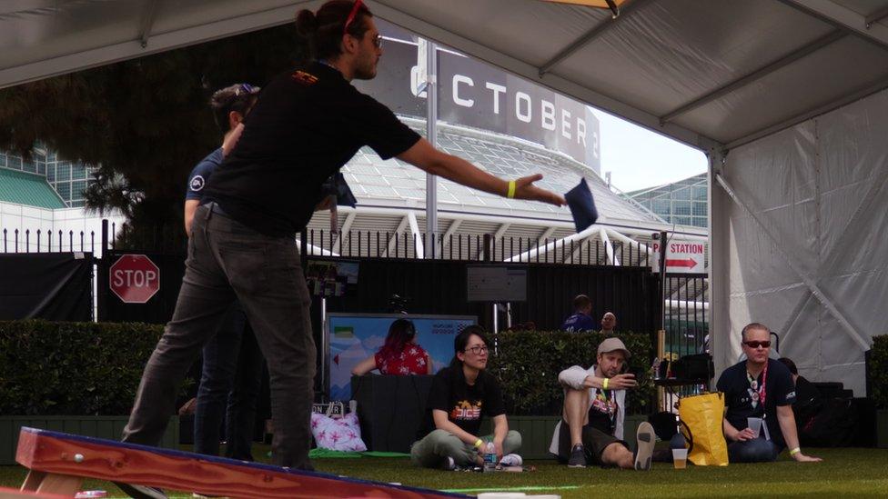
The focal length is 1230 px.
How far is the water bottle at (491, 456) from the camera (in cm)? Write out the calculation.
Edges: (489, 441), (491, 470)
Physical size ≈ 20.5 cm
Size in pixels = sqrt((491 - 489)^2 + (470 - 441)^2) = 29 px
Distance = focal length * physical size / size in pixels = 1230 * 20.5 / 29 = 869.5 cm
